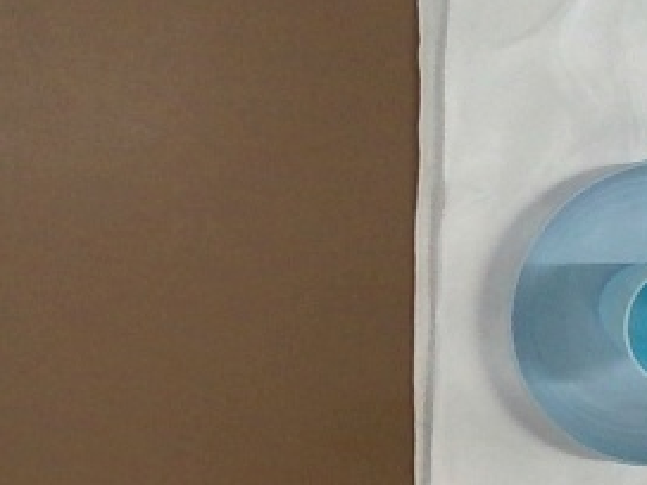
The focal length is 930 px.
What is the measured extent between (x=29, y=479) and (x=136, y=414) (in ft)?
0.289

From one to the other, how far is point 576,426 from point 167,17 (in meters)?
0.377

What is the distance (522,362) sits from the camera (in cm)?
61.1

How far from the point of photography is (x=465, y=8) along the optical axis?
0.604 m

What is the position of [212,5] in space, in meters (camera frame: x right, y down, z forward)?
(-0.071, -0.150, 0.599)

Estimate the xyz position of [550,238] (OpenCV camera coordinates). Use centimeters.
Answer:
(14.7, -0.1, 61.0)

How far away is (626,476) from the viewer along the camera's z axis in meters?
0.625

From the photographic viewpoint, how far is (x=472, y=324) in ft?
2.021

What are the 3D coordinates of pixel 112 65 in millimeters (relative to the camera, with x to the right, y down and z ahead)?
(-136, -113, 599)

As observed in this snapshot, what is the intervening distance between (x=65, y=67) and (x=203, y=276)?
0.162m

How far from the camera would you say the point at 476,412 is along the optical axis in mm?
619

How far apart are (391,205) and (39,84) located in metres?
0.242

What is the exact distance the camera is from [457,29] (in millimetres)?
604

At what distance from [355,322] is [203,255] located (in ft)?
0.361

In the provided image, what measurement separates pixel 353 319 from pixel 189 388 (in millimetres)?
120

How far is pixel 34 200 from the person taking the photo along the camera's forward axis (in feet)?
1.974

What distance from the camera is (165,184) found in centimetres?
60.4

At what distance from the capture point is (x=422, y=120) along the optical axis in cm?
60.8
